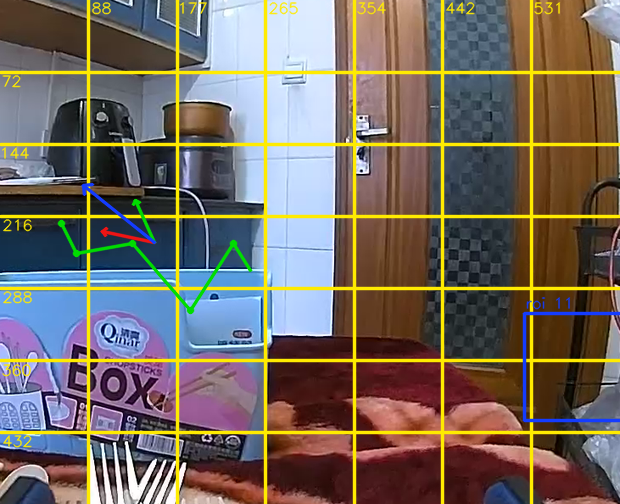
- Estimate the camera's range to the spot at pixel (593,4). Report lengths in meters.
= 1.30
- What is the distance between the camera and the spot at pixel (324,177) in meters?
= 1.67
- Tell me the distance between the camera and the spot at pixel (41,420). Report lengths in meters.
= 0.27
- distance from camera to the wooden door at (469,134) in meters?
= 1.45
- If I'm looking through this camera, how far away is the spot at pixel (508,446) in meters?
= 0.30
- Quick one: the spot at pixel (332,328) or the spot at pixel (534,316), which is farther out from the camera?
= spot at pixel (332,328)
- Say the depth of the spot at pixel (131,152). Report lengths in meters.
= 1.34
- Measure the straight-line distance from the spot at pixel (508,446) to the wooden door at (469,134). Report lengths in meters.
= 1.29
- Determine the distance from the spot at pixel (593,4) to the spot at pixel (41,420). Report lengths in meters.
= 1.71
